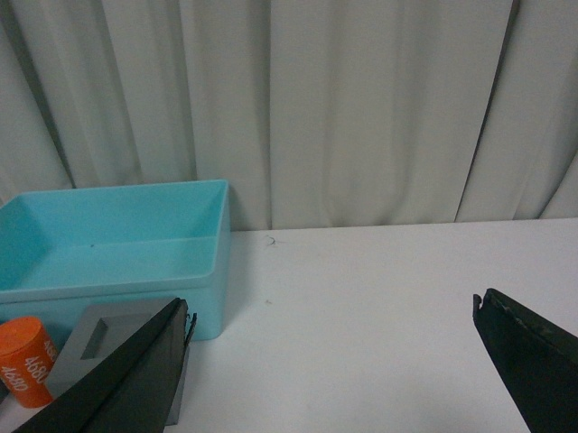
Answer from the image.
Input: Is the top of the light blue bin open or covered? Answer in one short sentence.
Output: The top of the bin is open.
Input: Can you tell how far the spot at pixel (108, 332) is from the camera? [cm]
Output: 35 cm
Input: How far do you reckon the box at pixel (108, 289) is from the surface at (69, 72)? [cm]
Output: 30 cm
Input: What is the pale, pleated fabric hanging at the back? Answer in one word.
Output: Curtain
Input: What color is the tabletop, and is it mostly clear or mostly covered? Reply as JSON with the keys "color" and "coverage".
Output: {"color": "white", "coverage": "mostly clear"}
